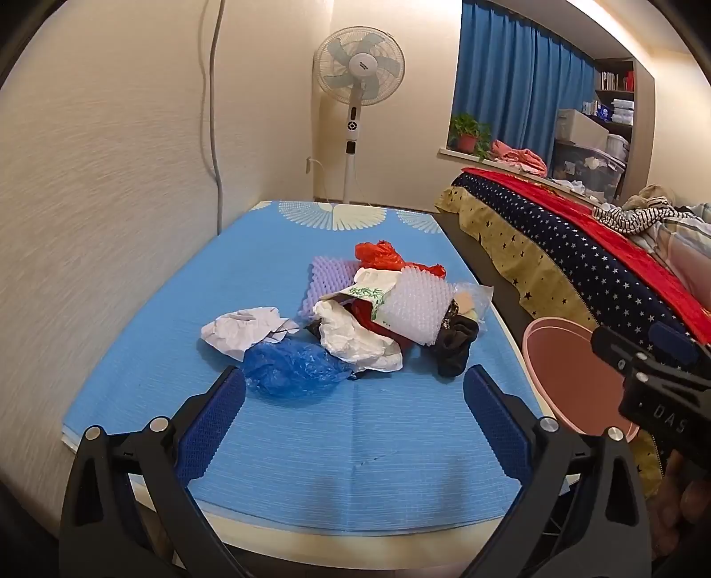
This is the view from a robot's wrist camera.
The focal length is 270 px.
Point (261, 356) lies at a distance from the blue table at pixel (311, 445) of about 8.5 cm.
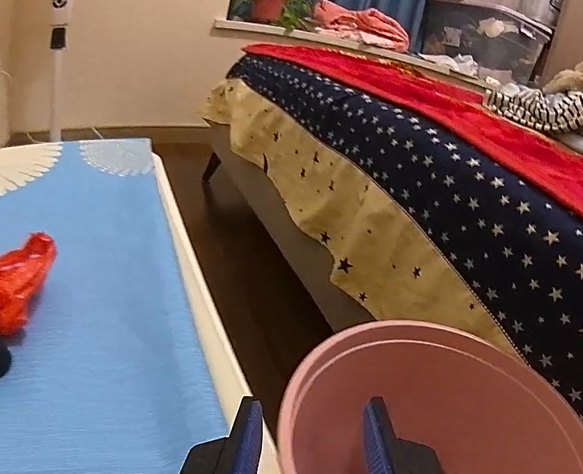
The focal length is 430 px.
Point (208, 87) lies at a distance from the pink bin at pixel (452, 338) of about 145.6 cm.
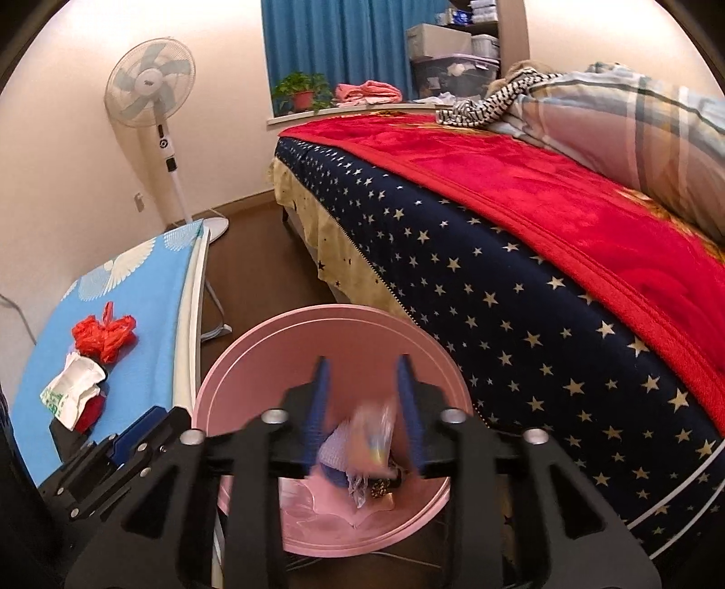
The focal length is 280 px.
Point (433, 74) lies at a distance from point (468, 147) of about 217.2 cm.
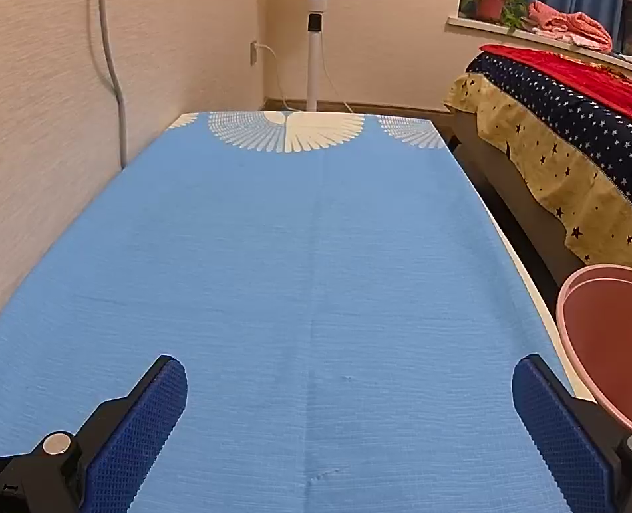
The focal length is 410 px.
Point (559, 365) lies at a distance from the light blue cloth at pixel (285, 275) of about 23.6 cm.
